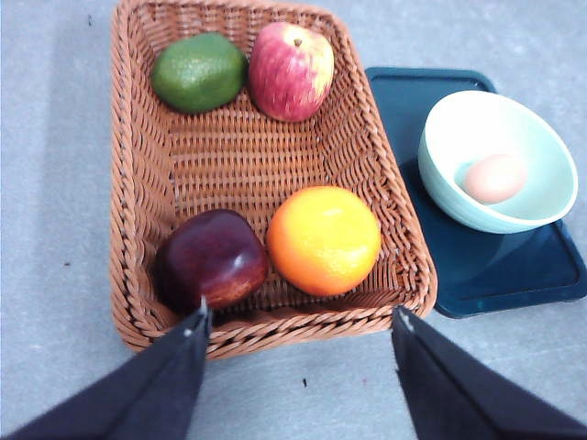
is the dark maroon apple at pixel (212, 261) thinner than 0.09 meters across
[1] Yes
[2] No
1
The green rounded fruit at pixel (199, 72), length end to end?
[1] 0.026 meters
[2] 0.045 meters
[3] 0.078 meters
3
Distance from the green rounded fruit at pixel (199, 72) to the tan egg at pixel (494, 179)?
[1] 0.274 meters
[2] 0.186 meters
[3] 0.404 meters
1
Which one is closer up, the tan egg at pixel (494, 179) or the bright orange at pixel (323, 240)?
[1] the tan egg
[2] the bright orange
2
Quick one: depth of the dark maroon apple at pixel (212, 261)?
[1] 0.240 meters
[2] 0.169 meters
1
